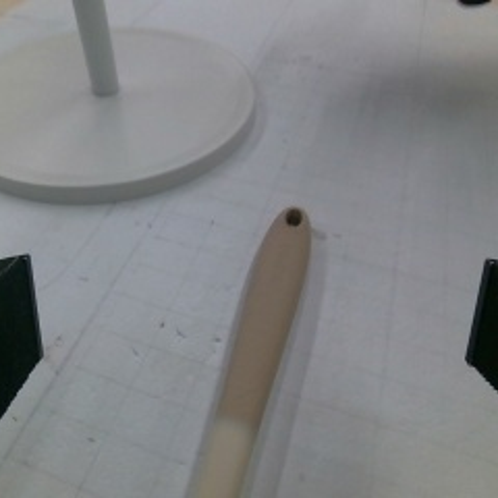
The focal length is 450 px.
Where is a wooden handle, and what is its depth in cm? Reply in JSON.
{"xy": [279, 266], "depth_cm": 20.3}
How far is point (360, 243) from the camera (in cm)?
23.4
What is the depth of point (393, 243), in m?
0.234
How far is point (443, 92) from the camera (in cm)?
33.7
